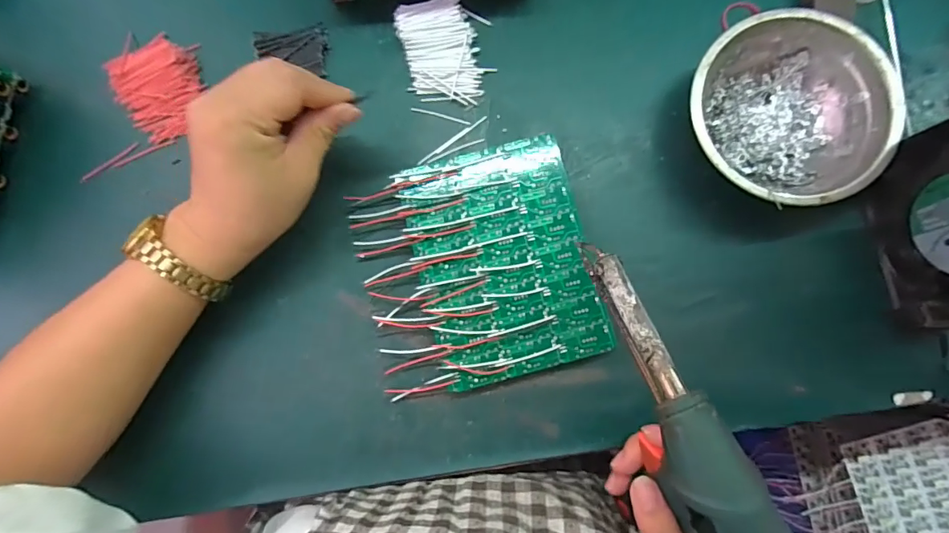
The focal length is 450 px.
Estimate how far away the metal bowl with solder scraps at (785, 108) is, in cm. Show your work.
Edge pixels: (689, 109), (907, 109)
True size ≈ 14.8 cm
Size in the image = 907 - 689 = 218 px
Depth = focal length * true size / size in the image = 450 * 14.8 / 218 = 30.6 cm
